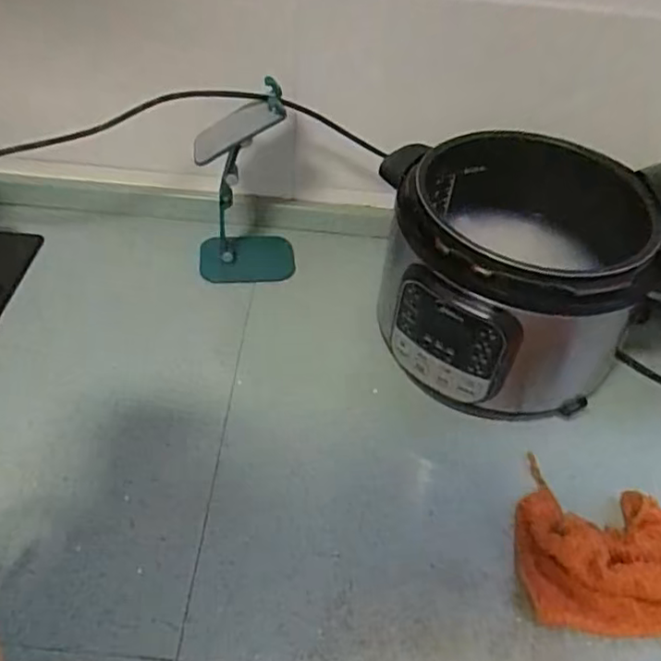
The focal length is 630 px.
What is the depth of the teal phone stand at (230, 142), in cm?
76.7
